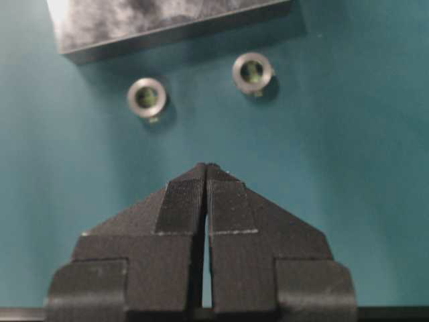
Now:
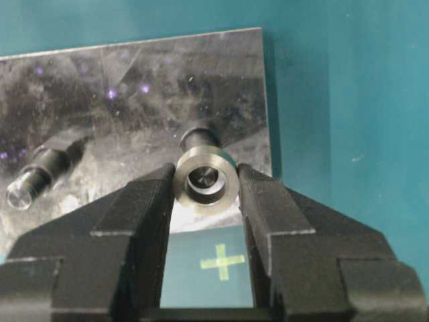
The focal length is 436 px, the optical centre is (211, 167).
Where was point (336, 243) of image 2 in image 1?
on the gripper
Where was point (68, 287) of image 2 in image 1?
on the gripper
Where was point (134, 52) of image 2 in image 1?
out of view
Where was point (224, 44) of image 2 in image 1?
out of view
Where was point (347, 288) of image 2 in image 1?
on the gripper
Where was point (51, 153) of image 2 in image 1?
out of view
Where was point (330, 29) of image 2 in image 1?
out of view
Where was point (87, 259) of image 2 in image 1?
on the gripper
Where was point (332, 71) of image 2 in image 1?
out of view
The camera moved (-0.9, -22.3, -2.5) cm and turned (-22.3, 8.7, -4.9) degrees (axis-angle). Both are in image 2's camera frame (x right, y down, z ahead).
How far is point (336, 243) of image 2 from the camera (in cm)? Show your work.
In image 1: it moves with the camera, so can't triangulate
Depth by eye ≈ 8.7 cm
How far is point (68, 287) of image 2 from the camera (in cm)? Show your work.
In image 1: it moves with the camera, so can't triangulate
Depth by eye ≈ 7.4 cm
